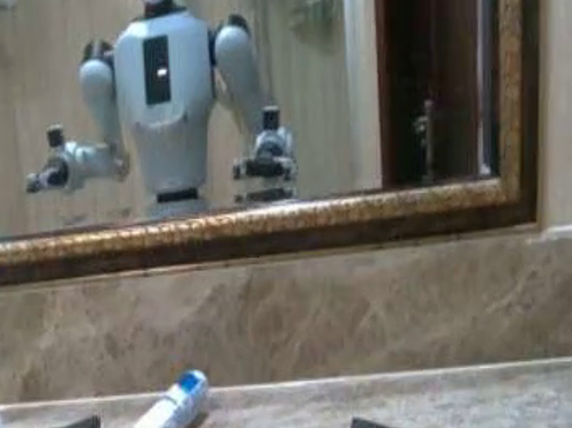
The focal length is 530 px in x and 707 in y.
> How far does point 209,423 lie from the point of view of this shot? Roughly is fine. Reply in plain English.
It's roughly 61 cm from the lens.
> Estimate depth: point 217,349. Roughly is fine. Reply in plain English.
Depth: 68 cm.
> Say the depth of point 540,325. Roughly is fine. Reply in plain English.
Looks like 68 cm.
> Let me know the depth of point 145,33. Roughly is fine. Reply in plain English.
It's 143 cm away.
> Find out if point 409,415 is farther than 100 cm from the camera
No.
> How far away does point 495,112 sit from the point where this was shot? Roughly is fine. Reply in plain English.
It's roughly 63 cm from the lens.
